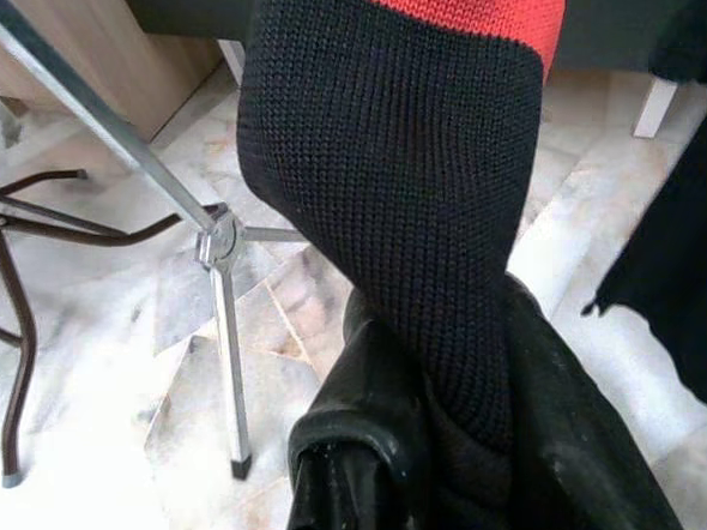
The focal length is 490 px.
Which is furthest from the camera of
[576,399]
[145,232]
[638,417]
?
[145,232]

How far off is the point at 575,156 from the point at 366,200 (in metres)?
1.116

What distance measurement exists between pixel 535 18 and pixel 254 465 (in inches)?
31.35

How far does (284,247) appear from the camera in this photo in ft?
3.290

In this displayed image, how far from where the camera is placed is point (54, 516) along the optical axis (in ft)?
2.540

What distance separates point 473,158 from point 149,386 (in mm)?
920

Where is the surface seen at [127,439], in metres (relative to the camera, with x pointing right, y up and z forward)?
(-0.382, -0.295, 0.824)

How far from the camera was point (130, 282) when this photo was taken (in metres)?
1.011

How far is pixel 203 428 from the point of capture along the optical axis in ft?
2.661

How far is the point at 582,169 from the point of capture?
1.013m

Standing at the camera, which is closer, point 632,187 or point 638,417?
point 638,417

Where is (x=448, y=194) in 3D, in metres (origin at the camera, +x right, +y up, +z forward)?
(0.013, 0.009, 0.063)

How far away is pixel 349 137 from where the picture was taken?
0.209 feet

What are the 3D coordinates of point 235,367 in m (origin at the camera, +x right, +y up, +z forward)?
(-0.168, -0.146, 0.694)

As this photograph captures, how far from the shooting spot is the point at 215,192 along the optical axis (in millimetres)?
1132

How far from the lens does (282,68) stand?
6.6 centimetres

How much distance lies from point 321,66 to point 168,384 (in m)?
0.898

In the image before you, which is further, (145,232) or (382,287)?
(145,232)

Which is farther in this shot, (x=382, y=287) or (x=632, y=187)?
(x=632, y=187)

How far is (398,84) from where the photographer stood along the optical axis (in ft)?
0.222

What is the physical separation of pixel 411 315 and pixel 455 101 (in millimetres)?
32

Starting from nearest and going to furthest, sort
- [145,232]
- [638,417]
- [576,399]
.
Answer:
[576,399], [638,417], [145,232]

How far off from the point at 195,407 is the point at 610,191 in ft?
2.953
